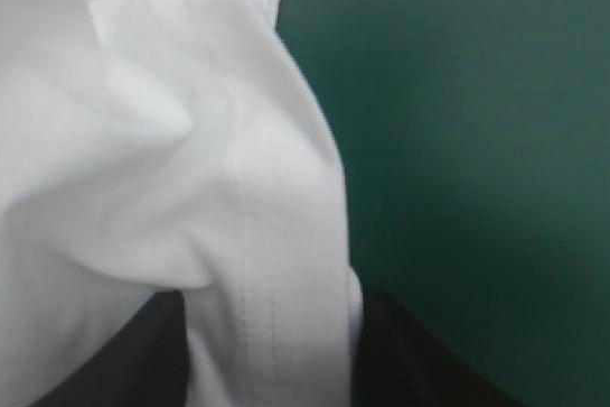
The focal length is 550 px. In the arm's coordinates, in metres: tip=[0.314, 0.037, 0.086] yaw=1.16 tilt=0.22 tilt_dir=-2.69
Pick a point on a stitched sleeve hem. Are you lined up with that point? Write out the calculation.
Stitched sleeve hem: at (263, 279)
Spot straight below the gripper: (267, 331)
Gap right in the image ≈ -0.002 m
Gap up in the image ≈ 0.014 m
Image right, in the arm's axes = (cos(yaw), sin(yaw)) = (cos(1.16), sin(1.16)) = (0.399, 0.917)
Image up, in the arm's axes = (-sin(yaw), cos(yaw)) = (-0.917, 0.399)
Move = gap right × image right + gap up × image up = -0.002 × (0.399, 0.917) + 0.014 × (-0.917, 0.399) = (-0.014, 0.004) m
New position = tip + move = (0.314, 0.037) + (-0.014, 0.004) = (0.300, 0.041) m
Length of the move = √((-0.014)² + 0.004²) = 0.015 m
Lined up (within 0.02 m)? 0.015 < 0.02, so yes
